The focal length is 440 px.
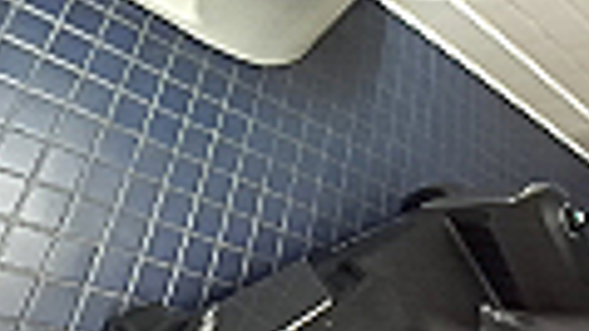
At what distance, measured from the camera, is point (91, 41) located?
0.599 meters

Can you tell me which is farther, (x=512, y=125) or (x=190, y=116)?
(x=512, y=125)

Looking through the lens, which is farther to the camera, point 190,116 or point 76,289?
point 190,116

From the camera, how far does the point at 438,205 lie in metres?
0.646

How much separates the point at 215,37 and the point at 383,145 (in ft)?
1.299

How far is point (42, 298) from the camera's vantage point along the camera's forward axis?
0.500m

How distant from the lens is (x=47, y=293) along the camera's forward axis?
1.651ft

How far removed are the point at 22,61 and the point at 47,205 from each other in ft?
0.617

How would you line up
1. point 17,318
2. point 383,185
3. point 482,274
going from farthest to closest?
point 383,185 → point 482,274 → point 17,318

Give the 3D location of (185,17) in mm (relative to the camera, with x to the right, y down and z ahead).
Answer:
(-166, -227, 663)

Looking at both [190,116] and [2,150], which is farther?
[190,116]

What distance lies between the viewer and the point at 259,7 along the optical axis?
0.627m

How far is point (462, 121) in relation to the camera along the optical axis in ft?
3.496

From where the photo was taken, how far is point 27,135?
1.731 feet

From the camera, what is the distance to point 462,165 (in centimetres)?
102.3

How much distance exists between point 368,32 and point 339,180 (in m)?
0.350

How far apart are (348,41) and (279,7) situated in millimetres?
305

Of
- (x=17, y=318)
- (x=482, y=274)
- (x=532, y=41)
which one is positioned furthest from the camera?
(x=532, y=41)

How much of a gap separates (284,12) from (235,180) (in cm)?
25.9

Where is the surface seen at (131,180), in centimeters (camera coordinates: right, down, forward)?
(-22.0, 2.0, 58.7)

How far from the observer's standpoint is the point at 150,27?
65.6 centimetres

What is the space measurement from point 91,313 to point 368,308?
33.3 centimetres

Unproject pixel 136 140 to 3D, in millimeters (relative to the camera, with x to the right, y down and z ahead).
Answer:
(-220, -34, 604)
